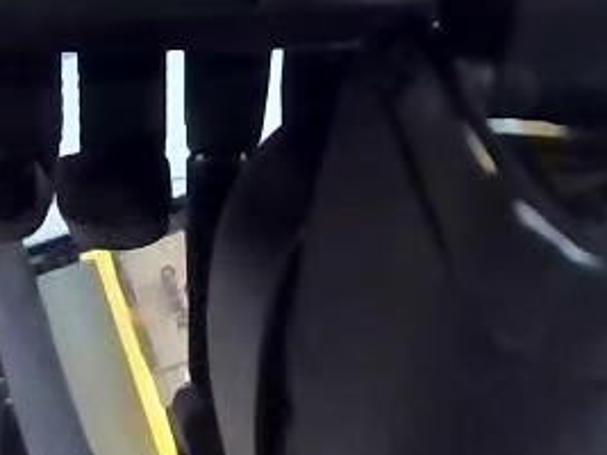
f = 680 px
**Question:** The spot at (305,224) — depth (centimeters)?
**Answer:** 7.3 centimetres.

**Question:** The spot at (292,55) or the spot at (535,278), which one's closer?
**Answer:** The spot at (535,278).

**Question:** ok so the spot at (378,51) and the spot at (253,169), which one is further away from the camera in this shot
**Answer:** The spot at (253,169).

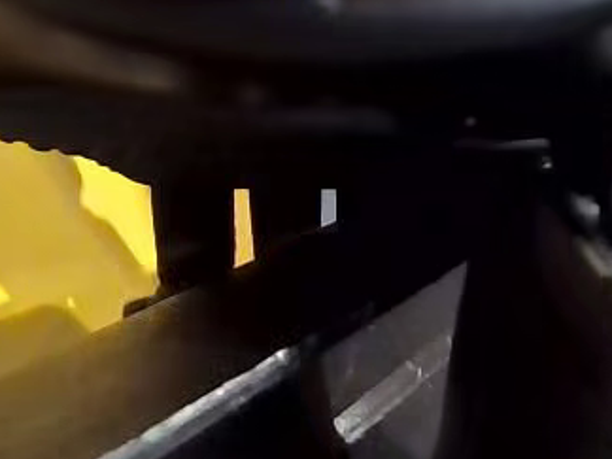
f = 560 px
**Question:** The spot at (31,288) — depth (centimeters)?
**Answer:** 17.4 centimetres.

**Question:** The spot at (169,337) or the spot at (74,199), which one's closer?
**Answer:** The spot at (169,337).

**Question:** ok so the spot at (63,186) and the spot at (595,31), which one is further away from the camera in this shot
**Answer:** The spot at (63,186).

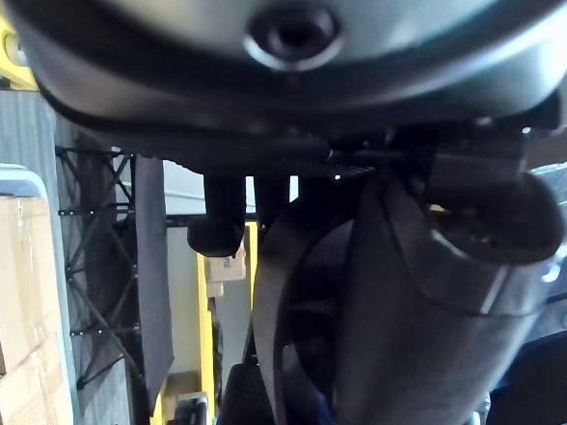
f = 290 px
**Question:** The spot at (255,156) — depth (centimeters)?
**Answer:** 6.4 centimetres.

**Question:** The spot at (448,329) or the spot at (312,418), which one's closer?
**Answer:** The spot at (448,329).

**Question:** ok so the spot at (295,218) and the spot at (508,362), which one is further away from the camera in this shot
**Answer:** The spot at (295,218).

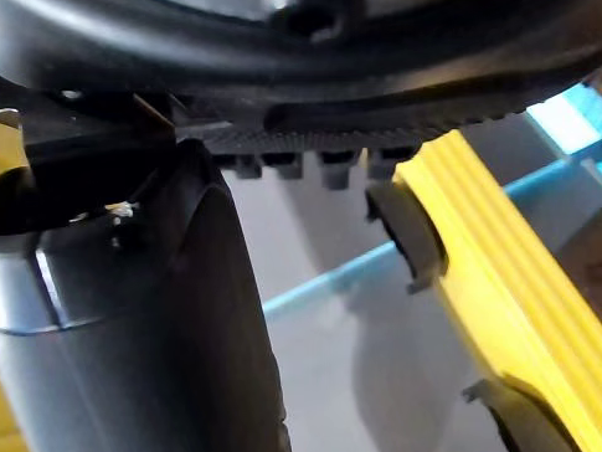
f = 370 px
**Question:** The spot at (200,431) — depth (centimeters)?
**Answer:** 6.4 centimetres.

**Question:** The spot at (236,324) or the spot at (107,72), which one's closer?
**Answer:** The spot at (107,72).

